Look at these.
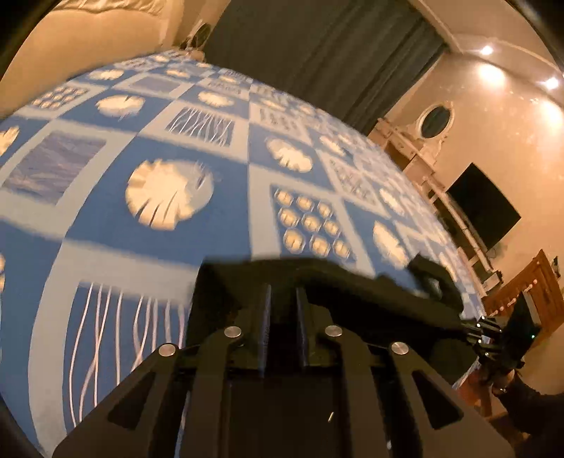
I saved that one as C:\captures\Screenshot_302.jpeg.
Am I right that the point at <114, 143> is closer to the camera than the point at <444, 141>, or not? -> Yes.
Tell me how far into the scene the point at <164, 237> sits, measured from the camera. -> 8.0 in.
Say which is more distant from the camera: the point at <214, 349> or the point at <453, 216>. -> The point at <453, 216>.
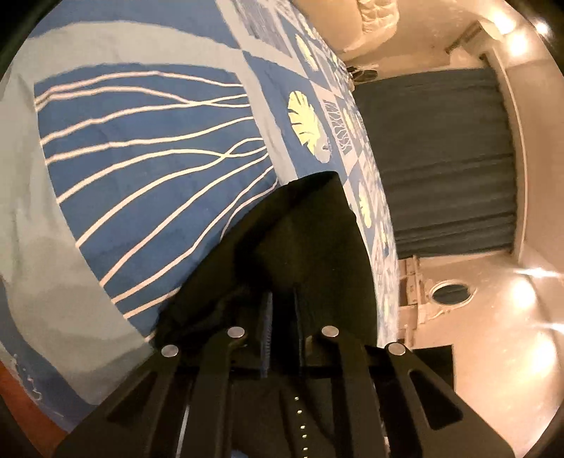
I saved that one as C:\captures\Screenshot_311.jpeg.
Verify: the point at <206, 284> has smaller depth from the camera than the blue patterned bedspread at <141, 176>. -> No.
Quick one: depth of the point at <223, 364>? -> 2.3 in.
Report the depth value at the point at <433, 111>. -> 70.4 in.
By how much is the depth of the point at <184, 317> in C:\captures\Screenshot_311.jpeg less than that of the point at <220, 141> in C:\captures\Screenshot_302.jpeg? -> 12.7 in.
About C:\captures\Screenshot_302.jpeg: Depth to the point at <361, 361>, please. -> 2.4 in.
